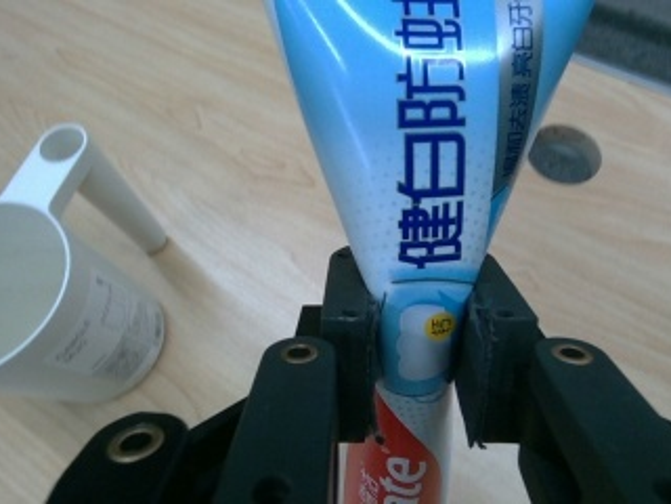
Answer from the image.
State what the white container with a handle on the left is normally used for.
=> It is normally used for holding water or other liquids, such as when rinsing the mouth.
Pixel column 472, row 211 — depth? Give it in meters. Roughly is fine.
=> 0.08
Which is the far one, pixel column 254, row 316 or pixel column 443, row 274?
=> pixel column 254, row 316
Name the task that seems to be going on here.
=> picking up a toothpaste tube
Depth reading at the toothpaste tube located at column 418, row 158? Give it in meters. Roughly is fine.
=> 0.07
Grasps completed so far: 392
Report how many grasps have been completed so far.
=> 392 grasps
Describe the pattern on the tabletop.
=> light wood grain
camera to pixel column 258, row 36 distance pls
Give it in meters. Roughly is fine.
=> 0.37
